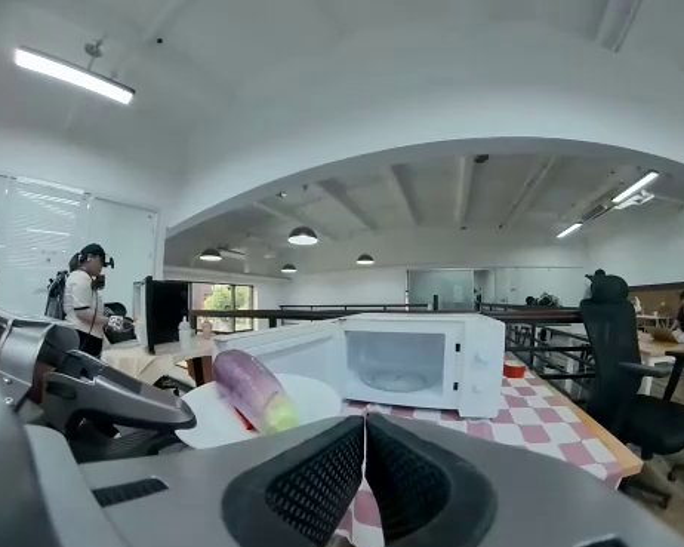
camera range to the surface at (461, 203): 451.6cm.
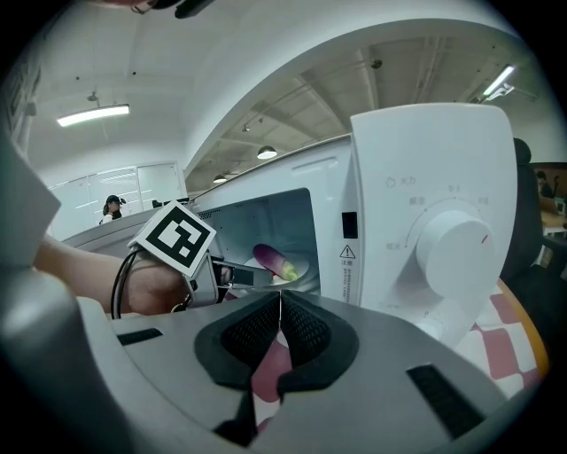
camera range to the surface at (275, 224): 48.5cm.
